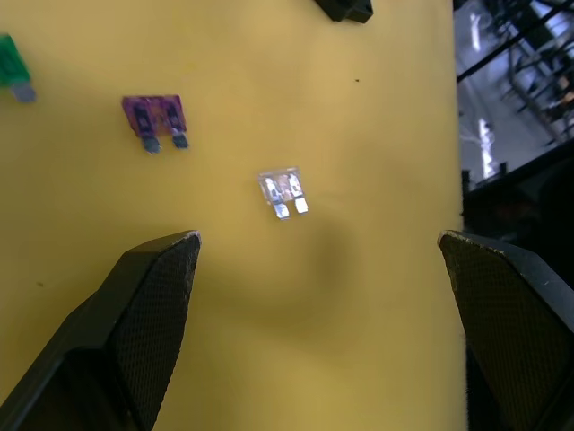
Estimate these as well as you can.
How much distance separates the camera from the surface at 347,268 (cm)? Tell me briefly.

About 13.5 centimeters from the camera.

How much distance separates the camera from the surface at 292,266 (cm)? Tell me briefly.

About 12.2 centimeters from the camera.

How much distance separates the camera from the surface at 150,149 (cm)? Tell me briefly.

About 10.6 centimeters from the camera.

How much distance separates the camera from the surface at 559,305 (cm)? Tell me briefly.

About 6.1 centimeters from the camera.

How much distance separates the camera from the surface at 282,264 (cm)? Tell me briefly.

About 11.9 centimeters from the camera.

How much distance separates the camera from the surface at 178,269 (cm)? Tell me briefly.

About 8.2 centimeters from the camera.

